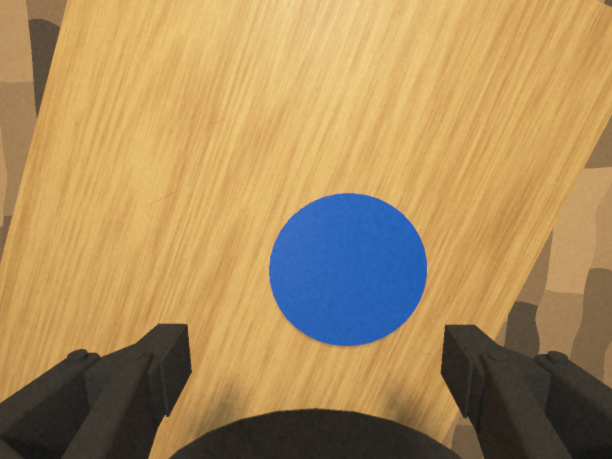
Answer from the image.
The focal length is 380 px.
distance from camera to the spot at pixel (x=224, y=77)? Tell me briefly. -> 22.2 cm.
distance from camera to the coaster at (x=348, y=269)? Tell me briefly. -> 23.6 cm.
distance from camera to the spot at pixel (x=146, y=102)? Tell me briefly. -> 22.6 cm.
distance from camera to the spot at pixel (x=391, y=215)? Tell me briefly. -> 23.0 cm.
